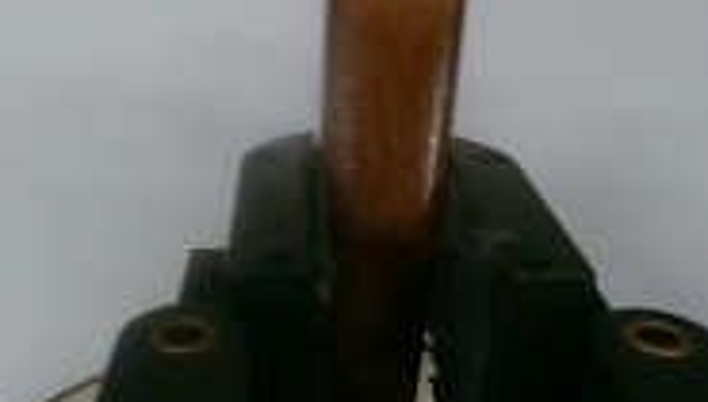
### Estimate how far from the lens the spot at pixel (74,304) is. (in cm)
~18.4 centimeters.

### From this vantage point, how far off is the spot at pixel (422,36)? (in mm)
~80 millimeters.

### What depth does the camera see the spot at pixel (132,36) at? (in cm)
~21.9 centimeters.

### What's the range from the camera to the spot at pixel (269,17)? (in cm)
~22.3 centimeters.

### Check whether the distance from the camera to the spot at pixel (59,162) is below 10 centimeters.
No.

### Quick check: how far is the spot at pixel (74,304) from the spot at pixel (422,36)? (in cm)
~13.1 centimeters.

